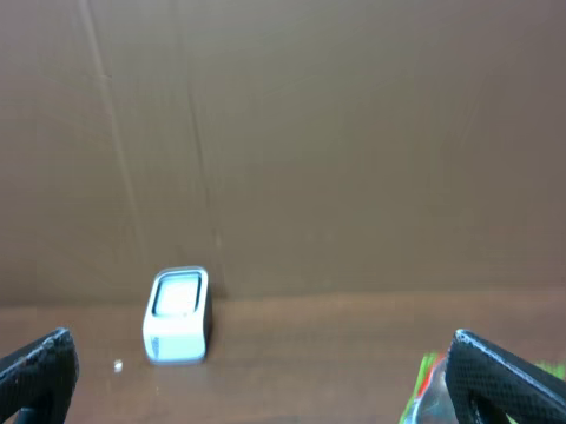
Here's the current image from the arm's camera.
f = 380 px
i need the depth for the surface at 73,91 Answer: Approximately 59.2 centimetres
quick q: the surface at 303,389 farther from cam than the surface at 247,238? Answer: Nope
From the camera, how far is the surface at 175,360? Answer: Approximately 55.7 centimetres
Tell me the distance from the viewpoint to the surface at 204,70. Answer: Approximately 56.6 centimetres
